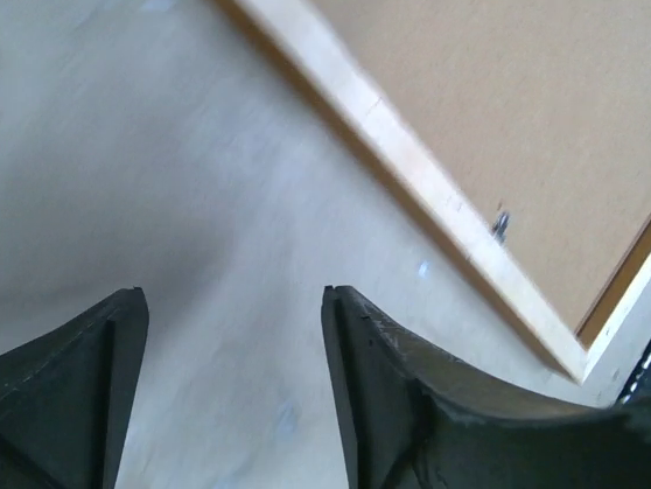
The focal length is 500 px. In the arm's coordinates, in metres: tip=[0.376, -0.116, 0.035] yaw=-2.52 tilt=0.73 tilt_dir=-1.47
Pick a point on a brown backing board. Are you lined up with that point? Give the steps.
Brown backing board: pixel (545, 42)
Where the gripper would land, going straight down: (210, 273)
Offset right in the image ≈ 0.152 m
Offset up in the image ≈ 0.084 m
Image right, in the arm's axes = (cos(yaw), sin(yaw)) = (cos(-2.52), sin(-2.52)) = (-0.813, -0.582)
Image up, in the arm's axes = (-sin(yaw), cos(yaw)) = (0.582, -0.813)
Move = offset right × image right + offset up × image up = 0.152 × (-0.813, -0.582) + 0.084 × (0.582, -0.813) = (-0.075, -0.157) m
Target = tip + move = (0.376, -0.116) + (-0.075, -0.157) = (0.301, -0.273) m
Distance to move = √((-0.075)² + (-0.157)²) = 0.174 m
Lined up (within 0.02 m)? 0.174 ≥ 0.02, so no
